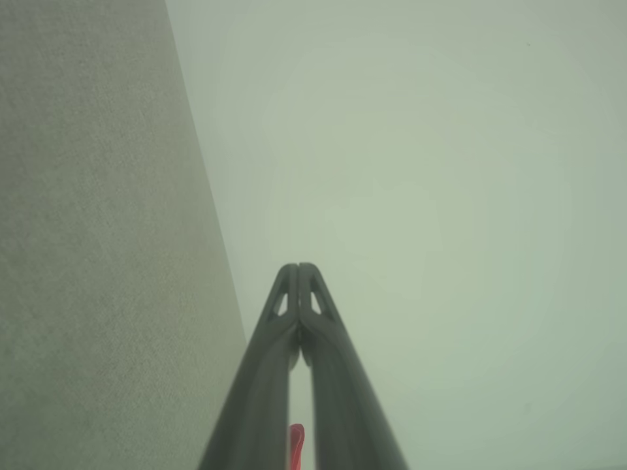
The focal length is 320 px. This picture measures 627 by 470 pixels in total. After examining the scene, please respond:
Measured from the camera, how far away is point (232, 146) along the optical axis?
610 millimetres

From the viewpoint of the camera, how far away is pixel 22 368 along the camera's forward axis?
144 millimetres

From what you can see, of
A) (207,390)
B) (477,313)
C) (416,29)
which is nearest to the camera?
(207,390)

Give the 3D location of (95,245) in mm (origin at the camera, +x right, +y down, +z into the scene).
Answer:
(-142, 6, 199)

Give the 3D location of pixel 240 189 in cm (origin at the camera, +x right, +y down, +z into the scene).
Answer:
(-14.5, -9.0, 63.2)

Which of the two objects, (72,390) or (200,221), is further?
(200,221)

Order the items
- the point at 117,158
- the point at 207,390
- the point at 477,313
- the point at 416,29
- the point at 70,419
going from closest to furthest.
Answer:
1. the point at 70,419
2. the point at 117,158
3. the point at 207,390
4. the point at 416,29
5. the point at 477,313

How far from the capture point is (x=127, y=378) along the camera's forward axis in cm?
22.1

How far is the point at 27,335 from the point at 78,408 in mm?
60

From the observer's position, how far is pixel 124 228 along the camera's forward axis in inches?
9.15

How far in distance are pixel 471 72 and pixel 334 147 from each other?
255 mm

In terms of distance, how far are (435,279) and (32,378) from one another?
663 millimetres

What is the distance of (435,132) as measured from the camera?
1.880 ft

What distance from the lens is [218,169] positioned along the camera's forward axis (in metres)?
0.63

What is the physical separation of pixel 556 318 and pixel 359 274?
0.45 m

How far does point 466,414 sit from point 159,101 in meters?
0.93

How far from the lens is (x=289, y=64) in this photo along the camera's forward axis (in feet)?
1.82

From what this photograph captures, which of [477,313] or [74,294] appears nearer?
[74,294]

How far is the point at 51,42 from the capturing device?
6.92 inches

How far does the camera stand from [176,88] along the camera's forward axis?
36.2 centimetres

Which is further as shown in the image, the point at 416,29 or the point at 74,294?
the point at 416,29

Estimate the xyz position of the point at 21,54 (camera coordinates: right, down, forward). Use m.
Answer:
(-0.151, -0.094, 0.156)

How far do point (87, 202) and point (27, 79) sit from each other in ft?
0.24
